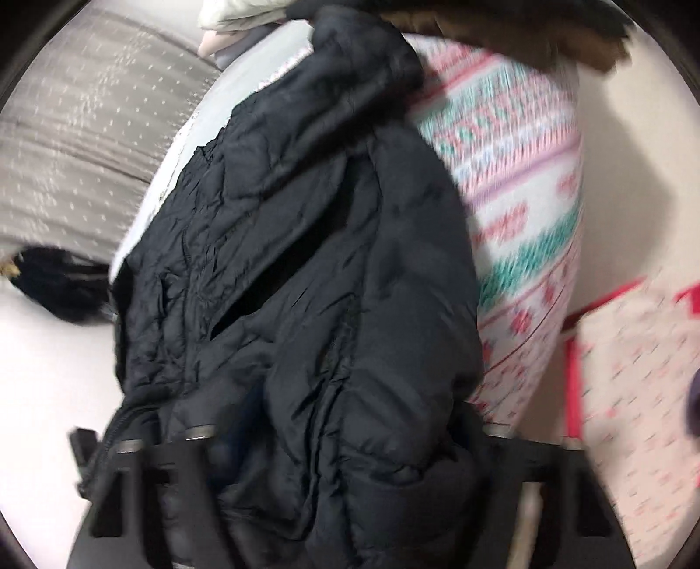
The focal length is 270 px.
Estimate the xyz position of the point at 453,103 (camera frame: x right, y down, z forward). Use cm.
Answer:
(8.5, -17.0, 16.9)

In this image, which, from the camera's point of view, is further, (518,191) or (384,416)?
(518,191)

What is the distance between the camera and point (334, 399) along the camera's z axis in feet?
0.299

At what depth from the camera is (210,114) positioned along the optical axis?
0.639 metres

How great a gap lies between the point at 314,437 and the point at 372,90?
0.225 meters

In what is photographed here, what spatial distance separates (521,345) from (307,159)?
0.199m

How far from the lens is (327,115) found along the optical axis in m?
0.177

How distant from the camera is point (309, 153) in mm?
187

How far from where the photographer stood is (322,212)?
0.575 feet

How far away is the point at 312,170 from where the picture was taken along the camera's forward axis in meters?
0.191

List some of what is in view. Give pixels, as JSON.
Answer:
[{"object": "jacket", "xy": [306, 262]}, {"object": "beige dotted curtain", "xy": [78, 145]}]

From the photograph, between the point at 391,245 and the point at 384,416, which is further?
the point at 391,245

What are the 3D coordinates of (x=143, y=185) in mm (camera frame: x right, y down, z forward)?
(-1622, -933, 1474)

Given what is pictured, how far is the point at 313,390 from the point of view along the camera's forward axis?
95 millimetres

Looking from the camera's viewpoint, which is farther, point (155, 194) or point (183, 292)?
point (155, 194)

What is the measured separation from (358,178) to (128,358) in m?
0.491

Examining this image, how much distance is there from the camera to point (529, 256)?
130 millimetres

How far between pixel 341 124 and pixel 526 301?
179 mm
